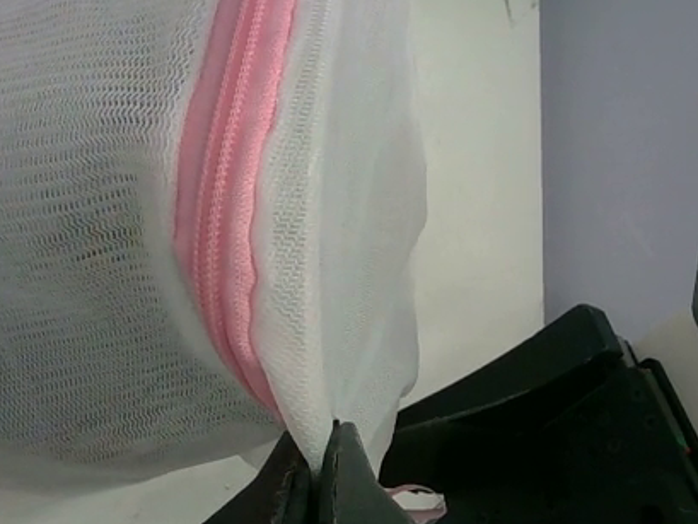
Query: how far away is the pink zipper at pixel [239, 174] from the surface at [185, 371]
Report lengths in cm.
Result: around 4 cm
Query: how far away is the surface at [99, 393] from the surface at [161, 495]
Report lengths in cm.
Result: around 20 cm
Query: how far away is the surface at [350, 446] from the surface at [548, 386]
Report lengths in cm.
Result: around 11 cm
Query: how far away is the surface at [483, 446] from the surface at [623, 140]
Report lengths in cm.
Result: around 62 cm
